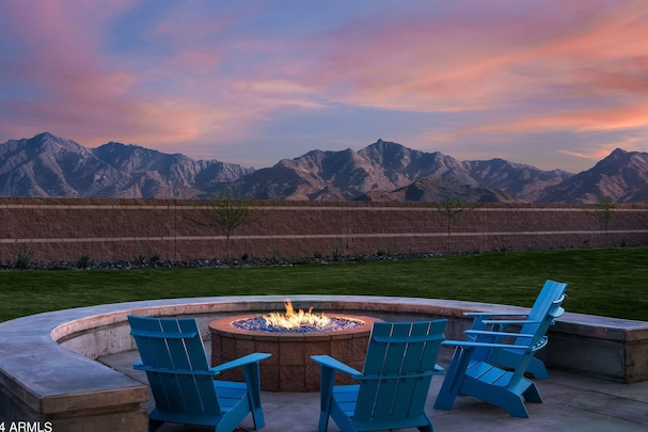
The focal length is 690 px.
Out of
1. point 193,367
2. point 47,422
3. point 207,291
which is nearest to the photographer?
point 47,422

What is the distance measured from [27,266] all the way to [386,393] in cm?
2325

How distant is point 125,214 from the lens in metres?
30.0

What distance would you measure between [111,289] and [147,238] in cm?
1319

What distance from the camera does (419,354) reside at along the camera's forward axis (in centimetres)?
520

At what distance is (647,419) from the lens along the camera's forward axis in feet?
19.7

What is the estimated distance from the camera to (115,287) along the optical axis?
1795 centimetres

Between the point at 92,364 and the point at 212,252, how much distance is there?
26.5 meters

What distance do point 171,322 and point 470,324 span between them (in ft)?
15.7

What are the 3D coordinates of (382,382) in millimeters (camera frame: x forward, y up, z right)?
(5075, -1235, 435)

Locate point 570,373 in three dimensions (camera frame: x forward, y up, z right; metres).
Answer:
(7.81, -1.80, 2.80)

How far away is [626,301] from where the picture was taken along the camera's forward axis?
1453 centimetres

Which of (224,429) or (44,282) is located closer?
(224,429)

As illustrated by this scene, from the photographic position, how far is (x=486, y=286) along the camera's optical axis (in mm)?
17798

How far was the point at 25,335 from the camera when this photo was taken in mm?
6814

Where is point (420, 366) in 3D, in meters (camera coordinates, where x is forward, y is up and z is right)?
(5.24, -1.15, 0.73)

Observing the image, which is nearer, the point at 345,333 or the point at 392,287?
the point at 345,333

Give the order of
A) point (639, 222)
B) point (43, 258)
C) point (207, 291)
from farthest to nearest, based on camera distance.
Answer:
point (639, 222), point (43, 258), point (207, 291)

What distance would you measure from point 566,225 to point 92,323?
4128 centimetres

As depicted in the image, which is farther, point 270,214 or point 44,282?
point 270,214

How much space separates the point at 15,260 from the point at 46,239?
6.46ft

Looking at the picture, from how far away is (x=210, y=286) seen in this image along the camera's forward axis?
60.4 feet

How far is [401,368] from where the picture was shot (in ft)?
16.9
